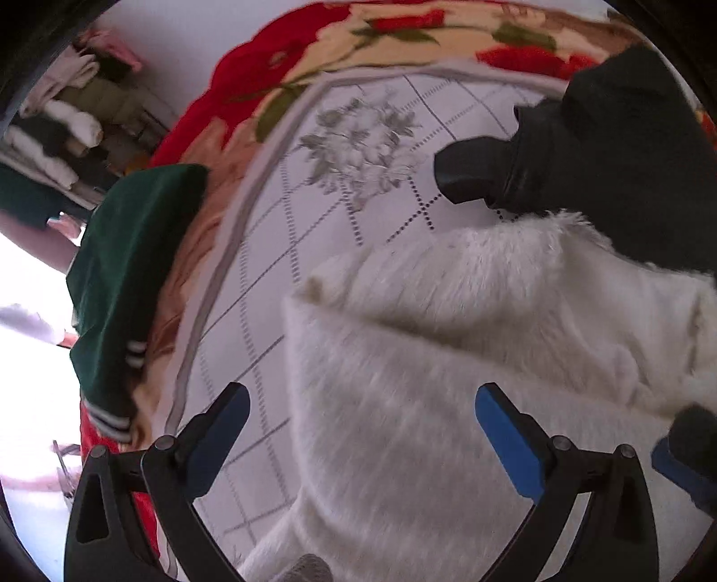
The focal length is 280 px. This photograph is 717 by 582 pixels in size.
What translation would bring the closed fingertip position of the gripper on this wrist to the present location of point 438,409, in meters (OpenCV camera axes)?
(0.039, 0.016, -0.007)

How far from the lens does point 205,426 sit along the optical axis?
0.07 metres

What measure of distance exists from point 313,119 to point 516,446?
36.0 cm

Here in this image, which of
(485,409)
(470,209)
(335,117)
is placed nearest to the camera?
(485,409)

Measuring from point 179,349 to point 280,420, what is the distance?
0.488 ft

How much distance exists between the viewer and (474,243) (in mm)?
142

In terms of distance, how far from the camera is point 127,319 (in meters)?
0.27

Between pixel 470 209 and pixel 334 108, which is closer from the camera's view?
pixel 470 209

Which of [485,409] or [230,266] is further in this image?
[230,266]

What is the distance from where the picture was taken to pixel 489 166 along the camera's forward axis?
0.15 meters

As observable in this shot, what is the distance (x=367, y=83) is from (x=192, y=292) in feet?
1.10

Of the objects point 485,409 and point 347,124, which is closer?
point 485,409

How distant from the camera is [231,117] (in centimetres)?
34.9

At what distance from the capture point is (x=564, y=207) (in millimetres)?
129

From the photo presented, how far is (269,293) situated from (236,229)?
95 millimetres

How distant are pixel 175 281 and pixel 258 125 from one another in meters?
0.24

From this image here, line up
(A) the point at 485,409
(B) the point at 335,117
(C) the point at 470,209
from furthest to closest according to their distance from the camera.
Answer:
(B) the point at 335,117 > (C) the point at 470,209 > (A) the point at 485,409

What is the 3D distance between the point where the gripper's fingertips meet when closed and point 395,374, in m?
0.02

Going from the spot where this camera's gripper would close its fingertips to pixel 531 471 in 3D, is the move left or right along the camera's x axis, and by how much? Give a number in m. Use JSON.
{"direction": "right", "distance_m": 0.046}

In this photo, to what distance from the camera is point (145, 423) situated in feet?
0.85

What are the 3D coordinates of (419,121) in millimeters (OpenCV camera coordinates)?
(64, -189, 235)

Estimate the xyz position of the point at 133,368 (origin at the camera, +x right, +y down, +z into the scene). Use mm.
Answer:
(-299, 86, 275)

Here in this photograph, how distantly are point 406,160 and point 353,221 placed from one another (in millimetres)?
77

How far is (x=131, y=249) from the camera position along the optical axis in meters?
0.27

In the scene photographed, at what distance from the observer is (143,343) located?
0.28 metres

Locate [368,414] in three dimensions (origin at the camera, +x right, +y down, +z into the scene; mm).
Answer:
(5, 55, 131)

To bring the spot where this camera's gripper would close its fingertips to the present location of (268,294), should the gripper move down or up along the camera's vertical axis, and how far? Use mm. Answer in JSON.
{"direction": "up", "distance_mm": 44}
